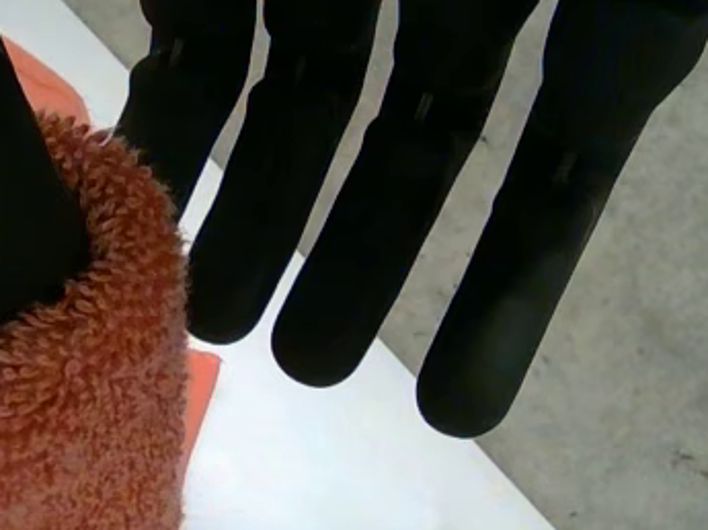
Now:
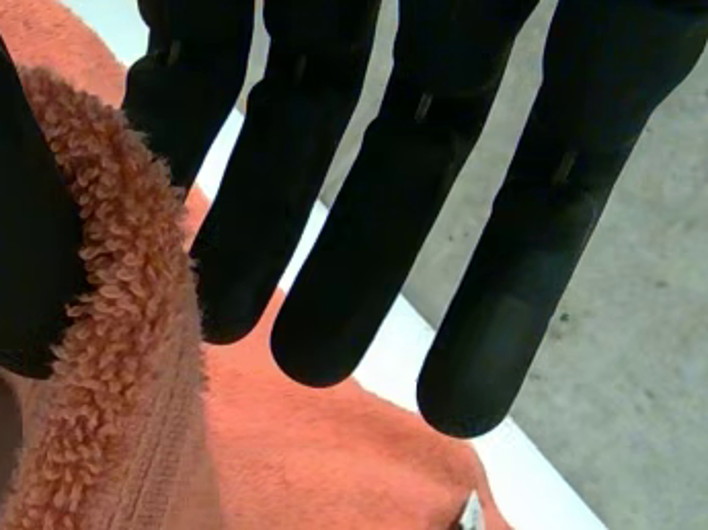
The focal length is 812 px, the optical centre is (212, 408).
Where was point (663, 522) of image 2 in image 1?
[562, 476]
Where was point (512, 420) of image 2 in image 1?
hidden
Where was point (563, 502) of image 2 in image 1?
[469, 460]
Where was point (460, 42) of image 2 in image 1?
on the gripper
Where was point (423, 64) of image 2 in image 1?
on the gripper
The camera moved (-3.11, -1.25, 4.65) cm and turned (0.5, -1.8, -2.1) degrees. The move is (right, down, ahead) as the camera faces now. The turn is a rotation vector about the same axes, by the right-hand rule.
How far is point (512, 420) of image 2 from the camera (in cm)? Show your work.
In image 1: hidden, so can't triangulate
Depth by eye ≈ 61.9 cm
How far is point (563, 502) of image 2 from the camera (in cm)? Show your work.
In image 1: (469, 460)
Lens distortion: small
Corrected for the turn = (469, 460) rotated by (-0.5, 1.8, 2.1) degrees = (495, 478)
Shift in x = 495 - 563 = -68 px
Pixels from centre = 495 - 212 = 283 px
Depth = (focal length × move right - pixels from centre × move ahead) / shift = (812 × (-3.11) - 283 × 4.65) / (-68) = (-2525.32 - 1315.95) / (-68) = -3841.27 / (-68) = 56.5 cm
